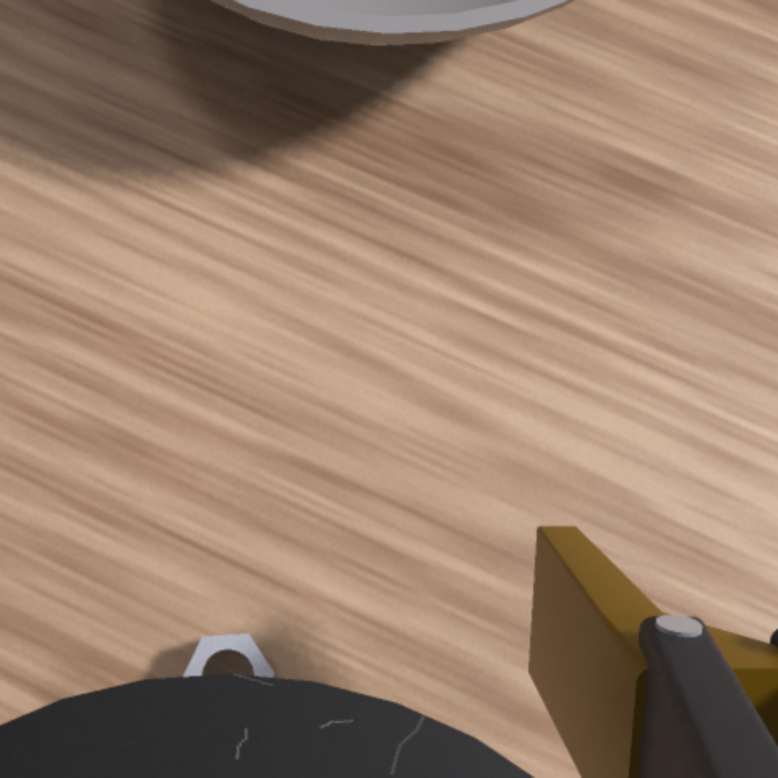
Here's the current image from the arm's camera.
shift to point the jaws at the surface at 109,248 - left: 3cm, up: 5cm
wrist-cam gripper alignment to the surface at 122,247 - left: 2cm, up: 5cm
range to the nut at 232,644 from gripper tips - 2cm
hand move to the surface at 378,232 - right: 2cm, up: 5cm, forward: 6cm
forward gap from the fingertips along the tool axis to the surface at 122,247 - 5cm
approach-axis distance from the gripper tips to the surface at 109,248 - 5cm
